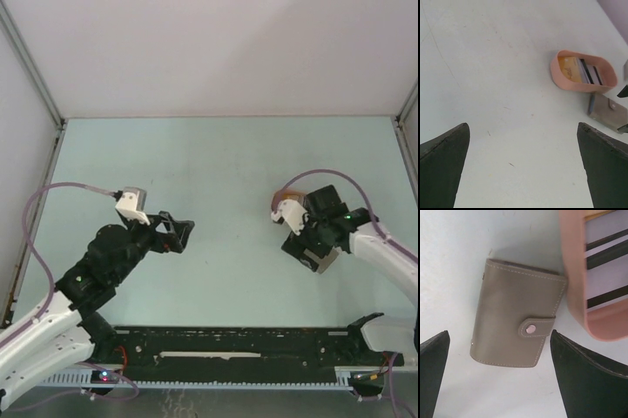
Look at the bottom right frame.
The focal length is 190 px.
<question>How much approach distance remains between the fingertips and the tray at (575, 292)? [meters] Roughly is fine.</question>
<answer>0.04 m</answer>
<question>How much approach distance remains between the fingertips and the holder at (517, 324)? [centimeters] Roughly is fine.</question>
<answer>2 cm</answer>
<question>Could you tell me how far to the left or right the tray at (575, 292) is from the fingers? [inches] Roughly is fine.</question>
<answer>3 in right</answer>
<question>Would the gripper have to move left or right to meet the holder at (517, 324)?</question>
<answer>right</answer>
